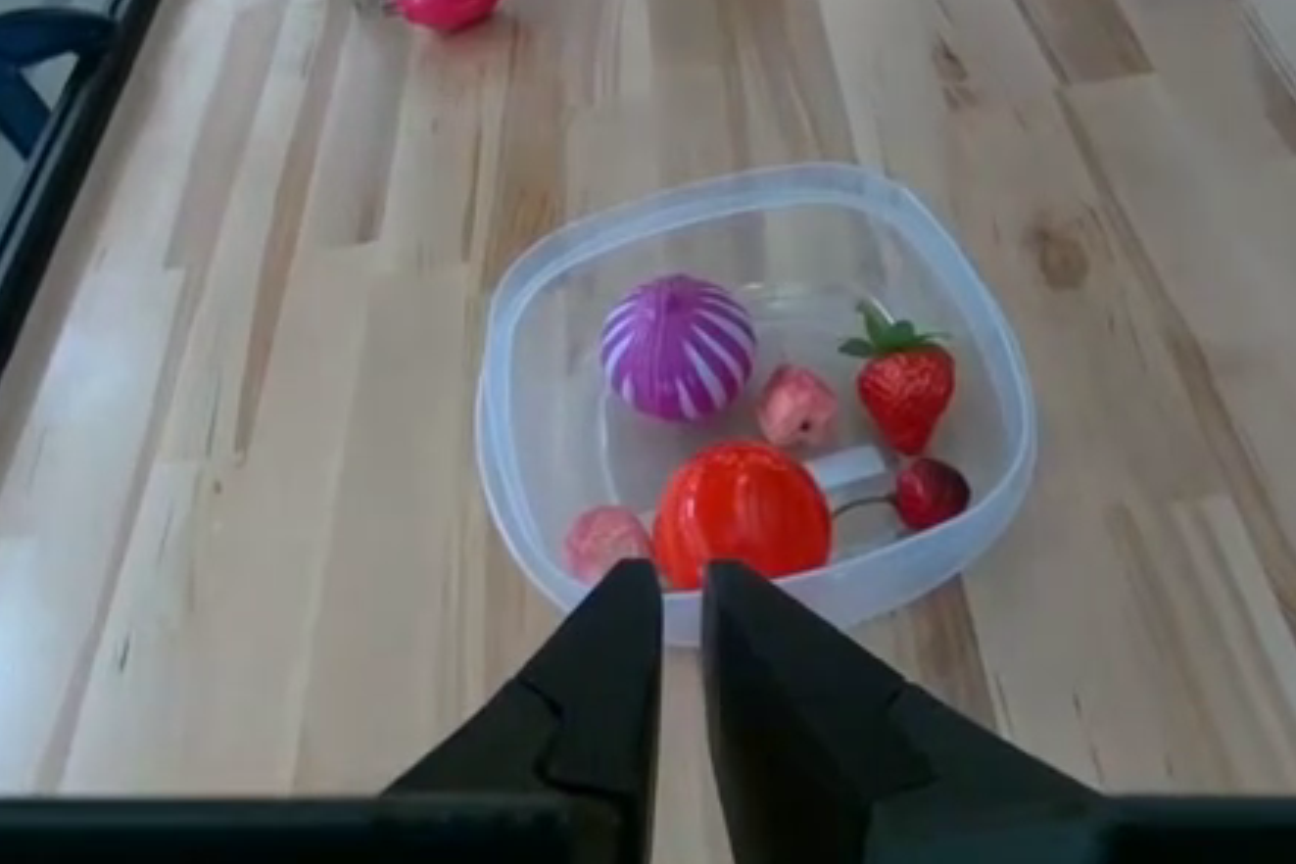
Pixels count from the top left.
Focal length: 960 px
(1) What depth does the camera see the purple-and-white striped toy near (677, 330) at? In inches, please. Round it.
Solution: 13
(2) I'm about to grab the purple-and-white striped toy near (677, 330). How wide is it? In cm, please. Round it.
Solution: 5
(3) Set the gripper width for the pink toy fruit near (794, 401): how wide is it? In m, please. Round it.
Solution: 0.03
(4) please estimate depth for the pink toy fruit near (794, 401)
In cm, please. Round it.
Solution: 33
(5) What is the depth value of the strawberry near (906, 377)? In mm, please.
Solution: 321
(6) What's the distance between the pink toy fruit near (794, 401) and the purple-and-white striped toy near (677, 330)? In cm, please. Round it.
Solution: 5
